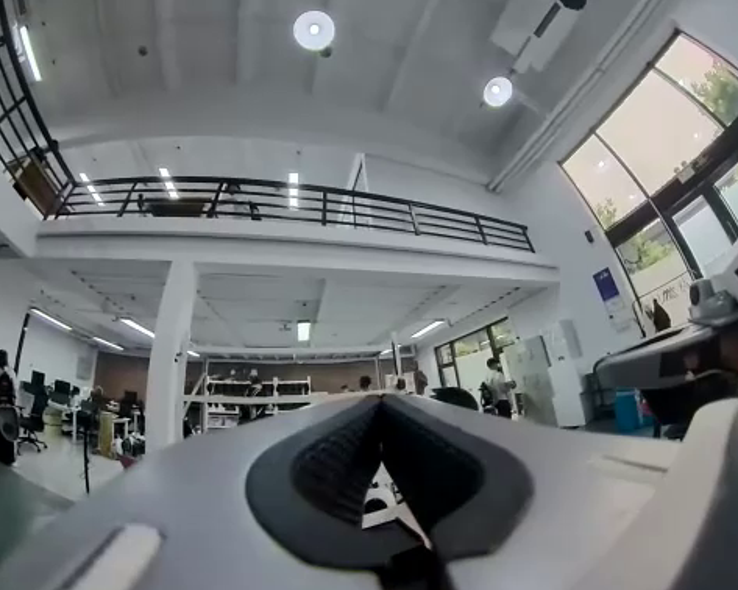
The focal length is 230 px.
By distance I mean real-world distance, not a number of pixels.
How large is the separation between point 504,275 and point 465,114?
3.862 m

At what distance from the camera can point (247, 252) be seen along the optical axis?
2.233 metres

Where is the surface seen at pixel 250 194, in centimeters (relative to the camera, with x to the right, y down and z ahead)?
(-152.4, -126.3, 270.2)

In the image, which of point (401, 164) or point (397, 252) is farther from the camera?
point (401, 164)

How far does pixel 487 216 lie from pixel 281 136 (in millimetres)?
4097

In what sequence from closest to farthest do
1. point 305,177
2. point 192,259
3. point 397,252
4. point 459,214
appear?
point 192,259 < point 397,252 < point 459,214 < point 305,177

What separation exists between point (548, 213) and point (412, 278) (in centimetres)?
348.0

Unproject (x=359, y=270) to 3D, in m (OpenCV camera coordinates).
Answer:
(-0.104, -0.263, 2.552)

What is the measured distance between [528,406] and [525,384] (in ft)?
1.377

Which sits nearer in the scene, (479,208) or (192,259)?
(192,259)

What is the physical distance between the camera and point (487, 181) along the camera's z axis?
15.206 feet

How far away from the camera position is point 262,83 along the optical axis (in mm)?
3505

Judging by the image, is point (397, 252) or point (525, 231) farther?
point (525, 231)

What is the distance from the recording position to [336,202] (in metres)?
3.000

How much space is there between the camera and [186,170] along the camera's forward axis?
4.610m

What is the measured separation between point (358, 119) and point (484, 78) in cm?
276.8

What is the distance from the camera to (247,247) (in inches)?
88.45

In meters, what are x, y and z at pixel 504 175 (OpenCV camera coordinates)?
(2.949, -2.609, 4.308)

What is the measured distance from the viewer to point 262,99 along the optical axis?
349.3 cm

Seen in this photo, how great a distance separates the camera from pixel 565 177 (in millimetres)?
3378

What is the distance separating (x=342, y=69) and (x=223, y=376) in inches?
333.65

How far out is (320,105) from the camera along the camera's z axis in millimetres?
3826

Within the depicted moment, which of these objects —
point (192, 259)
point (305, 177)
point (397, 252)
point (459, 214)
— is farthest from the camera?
point (305, 177)
